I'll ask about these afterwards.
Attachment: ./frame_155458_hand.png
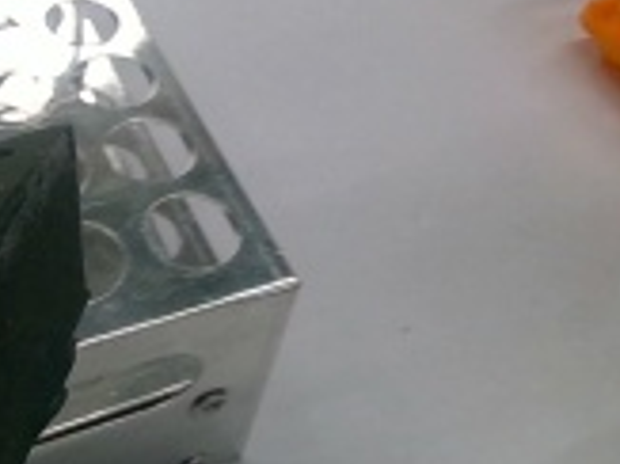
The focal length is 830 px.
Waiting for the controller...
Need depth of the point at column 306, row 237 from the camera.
The point at column 306, row 237 sits about 26.3 centimetres away.
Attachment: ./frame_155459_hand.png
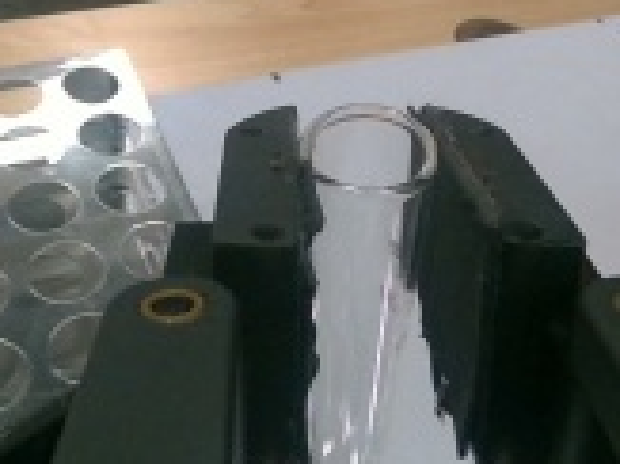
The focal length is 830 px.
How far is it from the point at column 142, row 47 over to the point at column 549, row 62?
About 21.1 centimetres, straight-line.
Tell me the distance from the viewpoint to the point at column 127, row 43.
Somewhere near 41.9 centimetres.
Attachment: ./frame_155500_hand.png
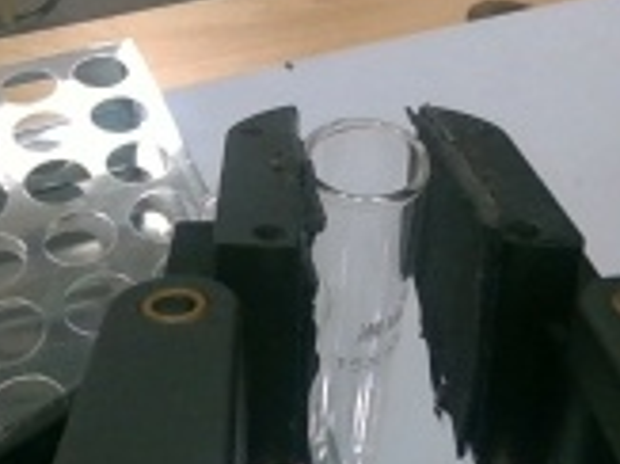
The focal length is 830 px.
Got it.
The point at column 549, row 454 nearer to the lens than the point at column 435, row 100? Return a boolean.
True
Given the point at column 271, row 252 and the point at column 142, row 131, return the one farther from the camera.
The farther one is the point at column 142, row 131.
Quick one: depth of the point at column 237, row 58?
Approximately 43.4 centimetres.
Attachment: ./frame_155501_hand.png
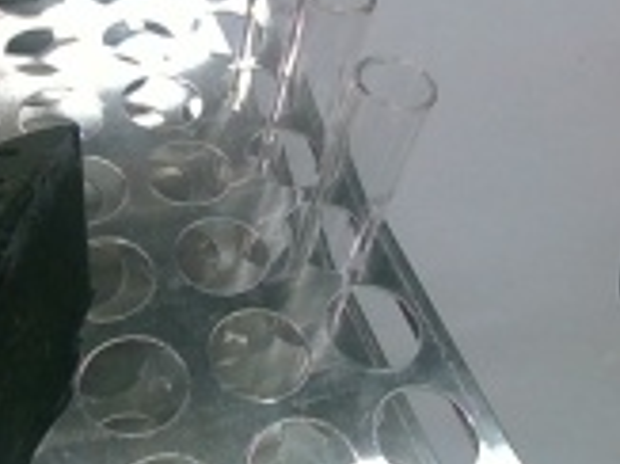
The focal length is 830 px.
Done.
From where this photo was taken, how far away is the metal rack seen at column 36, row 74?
Close to 19.3 centimetres.
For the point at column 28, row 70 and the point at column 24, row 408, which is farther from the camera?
The point at column 28, row 70 is the more distant one.
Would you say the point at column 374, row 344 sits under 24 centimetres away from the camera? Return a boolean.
True
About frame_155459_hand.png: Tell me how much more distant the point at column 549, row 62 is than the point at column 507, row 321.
The gap is 34.5 centimetres.
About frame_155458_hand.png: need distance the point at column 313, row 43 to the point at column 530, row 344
Straight line: 14.9 centimetres.
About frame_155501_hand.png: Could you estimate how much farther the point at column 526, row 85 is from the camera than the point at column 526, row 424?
That's about 10.2 centimetres.
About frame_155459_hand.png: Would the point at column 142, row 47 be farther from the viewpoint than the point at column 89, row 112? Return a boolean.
True
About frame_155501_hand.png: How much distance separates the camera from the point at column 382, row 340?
Estimated at 16.1 centimetres.
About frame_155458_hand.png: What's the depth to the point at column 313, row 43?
Roughly 33.0 centimetres.
